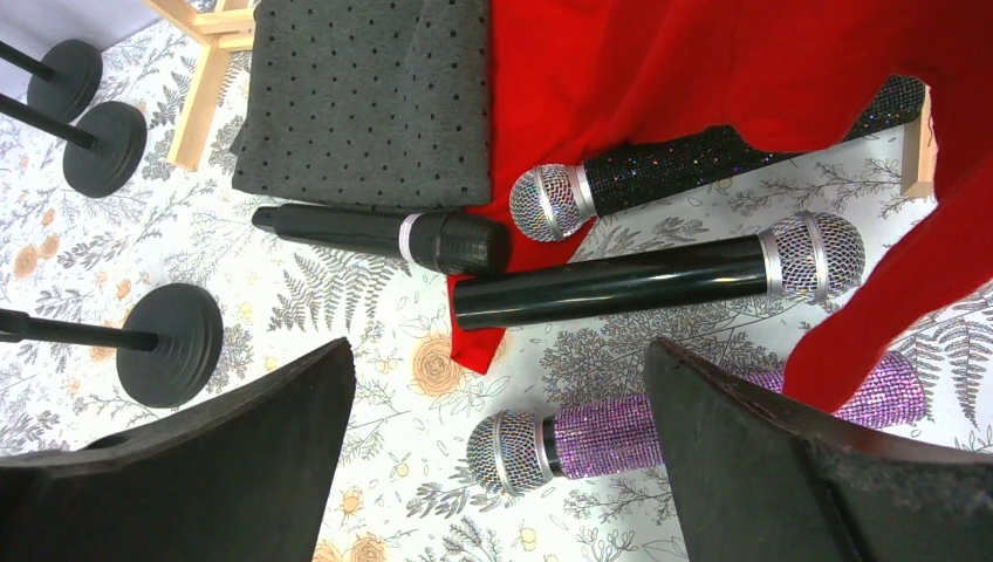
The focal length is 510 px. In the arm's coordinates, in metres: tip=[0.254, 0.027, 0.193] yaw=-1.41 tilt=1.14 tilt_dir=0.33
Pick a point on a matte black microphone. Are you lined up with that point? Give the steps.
Matte black microphone: pixel (798, 262)
Spot straight below the gripper: (604, 380)
Gap right in the image ≈ 0.110 m
Gap up in the image ≈ 0.056 m
Image right, in the arm's axes = (cos(yaw), sin(yaw)) = (cos(-1.41), sin(-1.41)) = (0.160, -0.987)
Image up, in the arm's axes = (-sin(yaw), cos(yaw)) = (0.987, 0.160)
Move = gap right * image right + gap up * image up = 0.110 * (0.160, -0.987) + 0.056 * (0.987, 0.160) = (0.073, -0.100) m
Goal = tip + move = (0.254, 0.027) + (0.073, -0.100) = (0.327, -0.073) m
Distance to move = sqrt(0.073^2 + (-0.100)^2) = 0.124 m
Lined up (within 0.02 m)? 0.124 >= 0.02, so no
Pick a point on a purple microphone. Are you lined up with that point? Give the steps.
Purple microphone: pixel (594, 439)
Spot straight below the gripper: (604, 380)
Gap right in the image ≈ 0.000 m
Gap up in the image ≈ -0.033 m
Image right, in the arm's axes = (cos(yaw), sin(yaw)) = (cos(-1.41), sin(-1.41)) = (0.160, -0.987)
Image up, in the arm's axes = (-sin(yaw), cos(yaw)) = (0.987, 0.160)
Move = gap right * image right + gap up * image up = 0.000 * (0.160, -0.987) + (-0.033) * (0.987, 0.160) = (-0.033, -0.005) m
Goal = tip + move = (0.254, 0.027) + (-0.033, -0.005) = (0.221, 0.022) m
Distance to move = sqrt((-0.033)^2 + (-0.005)^2) = 0.033 m
Lined up (within 0.02 m)? 0.033 >= 0.02, so no
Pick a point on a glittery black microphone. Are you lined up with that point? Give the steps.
Glittery black microphone: pixel (639, 175)
Spot straight below the gripper: (604, 380)
Gap right in the image ≈ 0.034 m
Gap up in the image ≈ 0.120 m
Image right, in the arm's axes = (cos(yaw), sin(yaw)) = (cos(-1.41), sin(-1.41)) = (0.160, -0.987)
Image up, in the arm's axes = (-sin(yaw), cos(yaw)) = (0.987, 0.160)
Move = gap right * image right + gap up * image up = 0.034 * (0.160, -0.987) + 0.120 * (0.987, 0.160) = (0.124, -0.014) m
Goal = tip + move = (0.254, 0.027) + (0.124, -0.014) = (0.378, 0.013) m
Distance to move = sqrt(0.124^2 + (-0.014)^2) = 0.125 m
Lined up (within 0.02 m)? 0.125 >= 0.02, so no
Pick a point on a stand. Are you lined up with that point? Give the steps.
Stand: pixel (166, 342)
Spot straight below the gripper: (604, 380)
Gap right in the image ≈ -0.373 m
Gap up in the image ≈ 0.038 m
Image right, in the arm's axes = (cos(yaw), sin(yaw)) = (cos(-1.41), sin(-1.41)) = (0.160, -0.987)
Image up, in the arm's axes = (-sin(yaw), cos(yaw)) = (0.987, 0.160)
Move = gap right * image right + gap up * image up = -0.373 * (0.160, -0.987) + 0.038 * (0.987, 0.160) = (-0.022, 0.374) m
Goal = tip + move = (0.254, 0.027) + (-0.022, 0.374) = (0.232, 0.401) m
Distance to move = sqrt((-0.022)^2 + 0.374^2) = 0.375 m
Lined up (within 0.02 m)? 0.375 >= 0.02, so no
